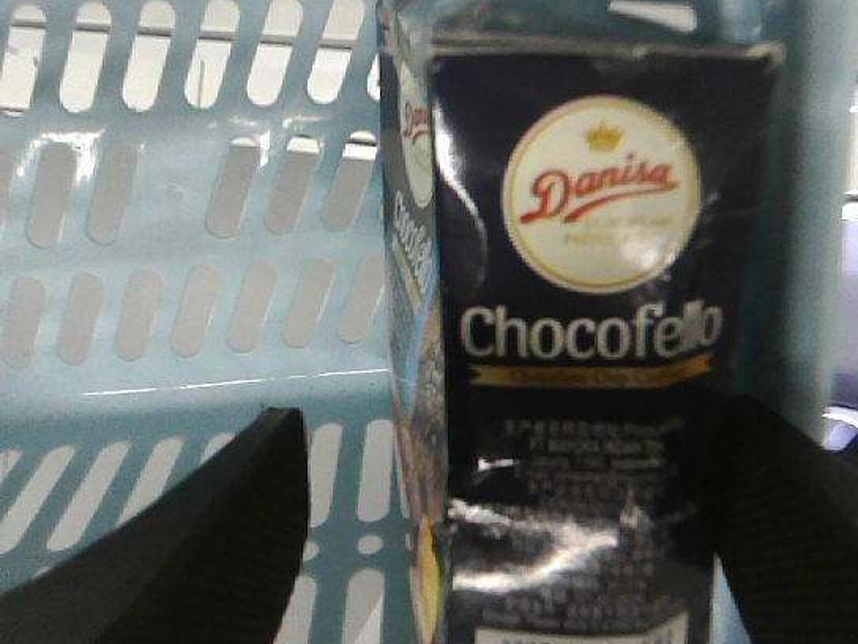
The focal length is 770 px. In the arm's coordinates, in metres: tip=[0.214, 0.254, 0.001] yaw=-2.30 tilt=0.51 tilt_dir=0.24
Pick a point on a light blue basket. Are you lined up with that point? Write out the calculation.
Light blue basket: at (191, 254)
Spot straight below the gripper: (507, 459)
Gap right in the picture ~ -0.148 m
Gap up in the picture ~ 0.019 m
Picture right, in the arm's axes = (cos(yaw), sin(yaw)) = (cos(-2.30), sin(-2.30)) = (-0.666, -0.746)
Picture up, in the arm's axes = (-sin(yaw), cos(yaw)) = (0.746, -0.666)
Move = gap right * picture right + gap up * picture up = -0.148 * (-0.666, -0.746) + 0.019 * (0.746, -0.666) = (0.113, 0.098) m
Target = tip + move = (0.214, 0.254) + (0.113, 0.098) = (0.327, 0.352) m
Length of the move = sqrt(0.113**2 + 0.098**2) = 0.150 m
Lined up (within 0.02 m)? 0.150 >= 0.02, so no
